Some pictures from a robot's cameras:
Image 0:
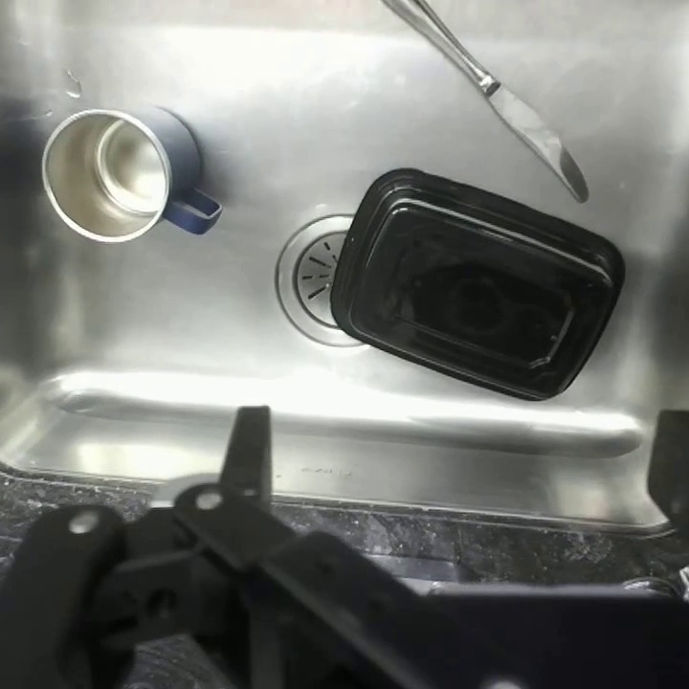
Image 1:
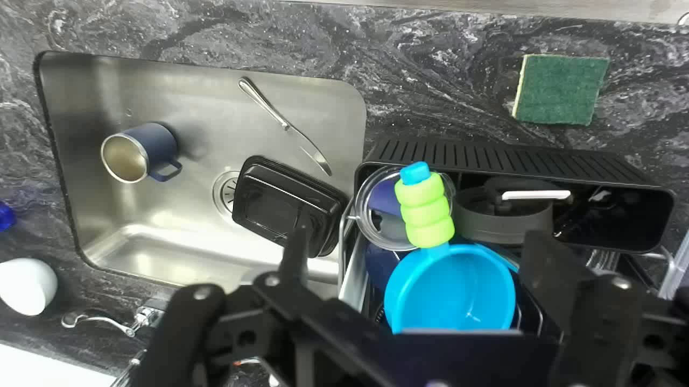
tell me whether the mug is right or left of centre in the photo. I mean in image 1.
left
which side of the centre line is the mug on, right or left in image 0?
left
